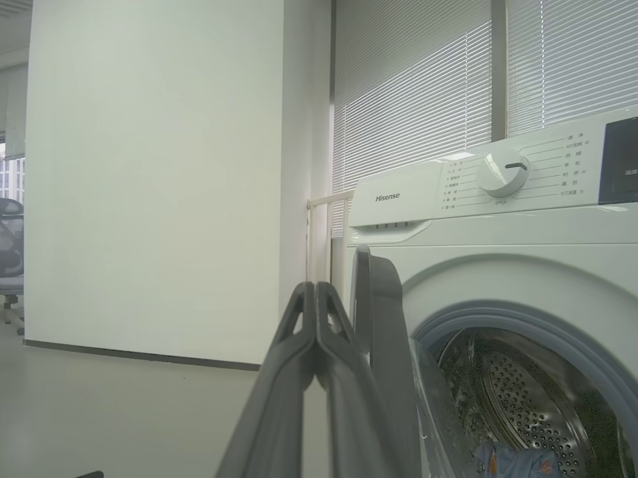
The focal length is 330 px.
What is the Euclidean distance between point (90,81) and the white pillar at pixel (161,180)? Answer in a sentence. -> Taking depth into account, point (90,81) and the white pillar at pixel (161,180) are 0.80 meters apart.
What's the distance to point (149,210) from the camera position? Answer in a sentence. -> Point (149,210) lies at roughly 1.90 meters from the camera.
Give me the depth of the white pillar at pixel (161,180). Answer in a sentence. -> The camera is separated from the white pillar at pixel (161,180) by 1.89 meters.
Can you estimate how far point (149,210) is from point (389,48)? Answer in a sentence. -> From point (389,48) to point (149,210) it is 1.67 meters.
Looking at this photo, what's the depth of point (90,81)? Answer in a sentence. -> Looking through the camera, point (90,81) is about 1.91 meters away.
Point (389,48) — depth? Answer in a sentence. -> The depth at point (389,48) is 1.76 meters.
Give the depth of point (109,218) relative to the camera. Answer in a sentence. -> Point (109,218) sits 1.96 meters from the camera.
